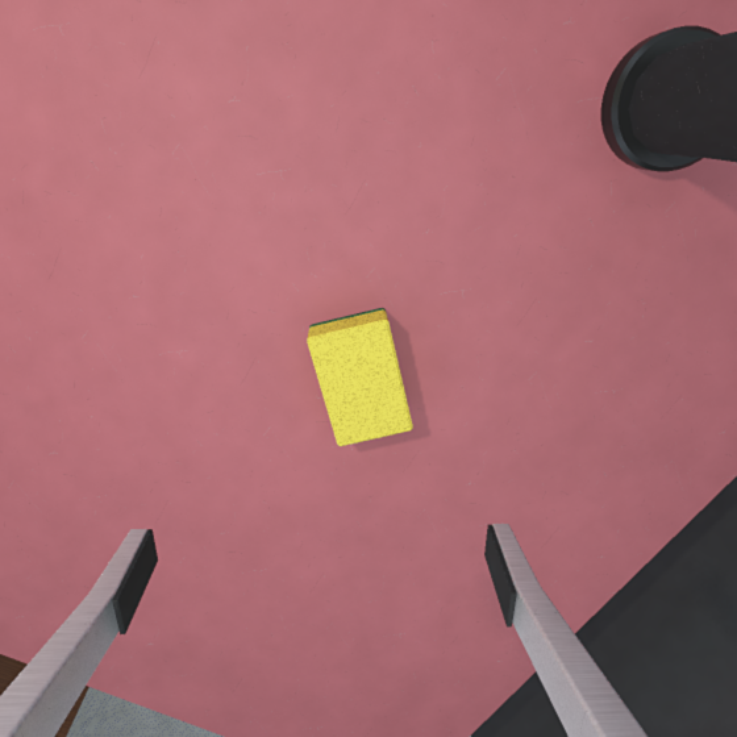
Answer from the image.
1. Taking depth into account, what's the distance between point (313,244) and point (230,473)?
Somewhere around 8.6 inches.
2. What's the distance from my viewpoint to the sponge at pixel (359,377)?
Roughly 16.9 inches.
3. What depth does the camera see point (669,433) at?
The camera is 19.7 inches from point (669,433).
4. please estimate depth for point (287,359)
18.0 inches, roughly.
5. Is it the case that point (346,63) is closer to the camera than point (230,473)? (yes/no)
yes
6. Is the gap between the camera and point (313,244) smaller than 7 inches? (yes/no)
no
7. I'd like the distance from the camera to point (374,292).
Close to 17.3 inches.
